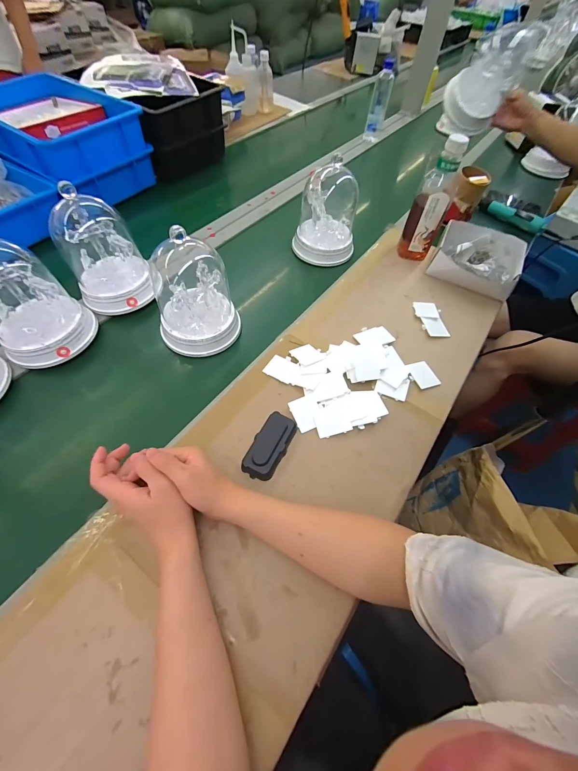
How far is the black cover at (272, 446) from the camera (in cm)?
47.5
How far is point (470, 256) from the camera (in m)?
0.71
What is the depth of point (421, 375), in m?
0.57
